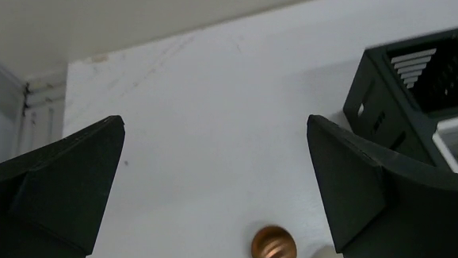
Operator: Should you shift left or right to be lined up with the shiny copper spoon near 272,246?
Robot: Hmm, right.
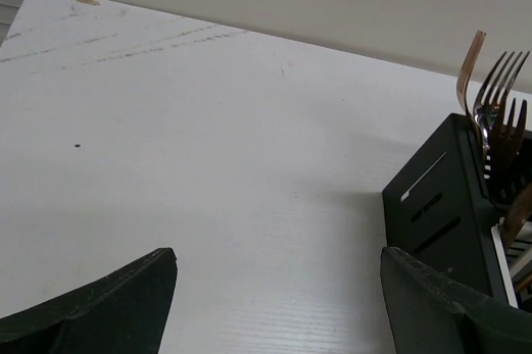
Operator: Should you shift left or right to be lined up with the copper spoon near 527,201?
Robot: Hmm, right.
